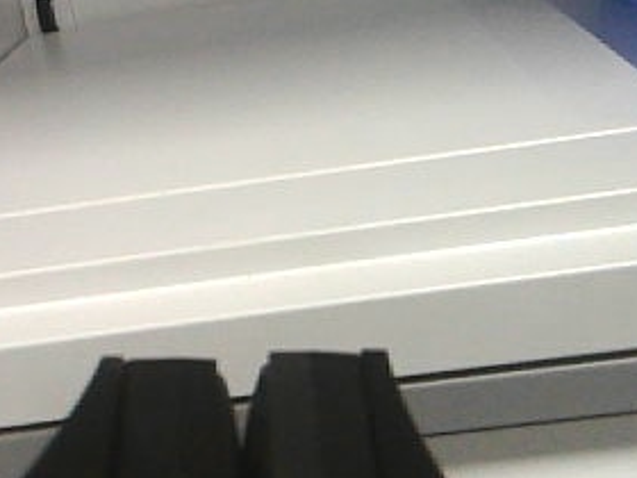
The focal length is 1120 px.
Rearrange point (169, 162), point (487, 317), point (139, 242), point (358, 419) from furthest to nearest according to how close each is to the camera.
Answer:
point (169, 162)
point (139, 242)
point (487, 317)
point (358, 419)

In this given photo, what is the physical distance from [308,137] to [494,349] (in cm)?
13.5

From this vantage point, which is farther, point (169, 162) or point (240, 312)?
point (169, 162)

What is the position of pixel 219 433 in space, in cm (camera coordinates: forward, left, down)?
(10.4, 0.9, 1.8)

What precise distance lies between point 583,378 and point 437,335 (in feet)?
0.130

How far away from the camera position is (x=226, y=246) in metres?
0.308

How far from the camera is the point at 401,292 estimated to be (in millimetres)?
288

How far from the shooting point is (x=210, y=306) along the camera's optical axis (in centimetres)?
29.6

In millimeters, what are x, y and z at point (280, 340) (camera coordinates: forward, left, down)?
(291, 10, 26)

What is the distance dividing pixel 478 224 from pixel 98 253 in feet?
0.355

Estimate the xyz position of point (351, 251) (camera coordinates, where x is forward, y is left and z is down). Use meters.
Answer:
(0.307, -0.009, 0.003)

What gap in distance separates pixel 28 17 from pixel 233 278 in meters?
0.431

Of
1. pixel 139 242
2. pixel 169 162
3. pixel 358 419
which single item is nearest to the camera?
pixel 358 419

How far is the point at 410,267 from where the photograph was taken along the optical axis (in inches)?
11.80

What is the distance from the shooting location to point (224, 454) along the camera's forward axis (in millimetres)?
101

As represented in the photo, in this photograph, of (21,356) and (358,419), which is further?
(21,356)

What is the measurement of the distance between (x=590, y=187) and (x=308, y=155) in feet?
0.335

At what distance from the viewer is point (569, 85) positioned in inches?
16.28

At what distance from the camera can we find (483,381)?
11.71 inches

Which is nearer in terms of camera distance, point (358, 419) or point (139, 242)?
point (358, 419)

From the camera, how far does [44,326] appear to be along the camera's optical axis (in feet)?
0.979

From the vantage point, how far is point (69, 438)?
0.321 feet

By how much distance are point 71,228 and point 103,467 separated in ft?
0.854
